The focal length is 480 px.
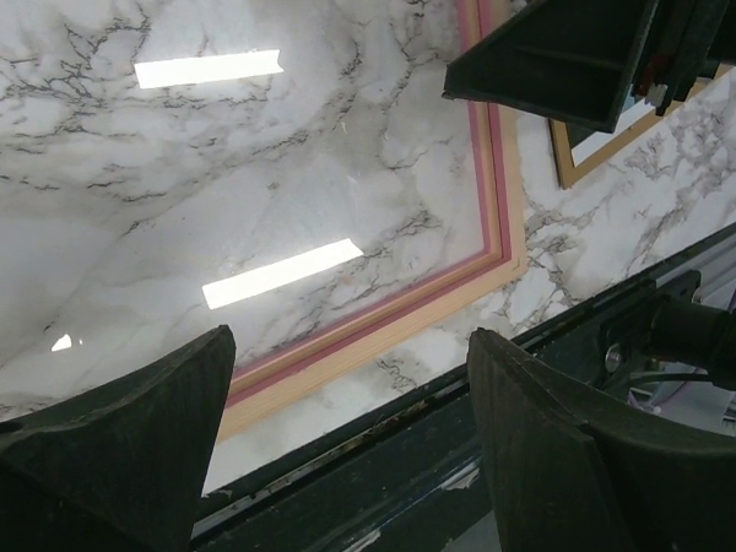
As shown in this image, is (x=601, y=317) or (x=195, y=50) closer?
(x=195, y=50)

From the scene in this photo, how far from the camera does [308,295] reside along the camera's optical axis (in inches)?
10.36

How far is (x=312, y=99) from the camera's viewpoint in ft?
0.79

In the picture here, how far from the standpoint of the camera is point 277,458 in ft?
0.89

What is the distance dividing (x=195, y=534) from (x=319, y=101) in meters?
0.24

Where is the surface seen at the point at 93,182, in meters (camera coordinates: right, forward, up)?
(-0.111, 0.195, 0.038)

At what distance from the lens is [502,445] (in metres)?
0.11

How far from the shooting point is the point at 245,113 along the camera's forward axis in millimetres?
225

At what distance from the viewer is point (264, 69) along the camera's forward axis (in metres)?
0.23

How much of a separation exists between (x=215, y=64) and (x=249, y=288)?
0.344ft

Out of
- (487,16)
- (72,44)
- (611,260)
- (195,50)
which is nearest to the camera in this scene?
(72,44)

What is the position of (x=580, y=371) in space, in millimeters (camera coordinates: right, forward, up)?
(200, 446, -89)

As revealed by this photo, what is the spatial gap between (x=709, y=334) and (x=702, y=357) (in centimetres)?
2.4

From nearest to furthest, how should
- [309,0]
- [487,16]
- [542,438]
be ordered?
[542,438] → [309,0] → [487,16]

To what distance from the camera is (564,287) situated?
0.41m

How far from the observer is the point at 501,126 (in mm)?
296

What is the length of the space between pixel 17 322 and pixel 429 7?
10.11 inches

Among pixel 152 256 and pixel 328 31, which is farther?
pixel 328 31

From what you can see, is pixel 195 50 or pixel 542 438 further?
pixel 195 50

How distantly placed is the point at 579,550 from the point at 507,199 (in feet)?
0.86

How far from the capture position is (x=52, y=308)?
0.640 ft

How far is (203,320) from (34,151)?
0.10 m

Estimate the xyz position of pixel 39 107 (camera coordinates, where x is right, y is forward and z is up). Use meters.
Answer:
(-0.123, 0.180, 0.063)
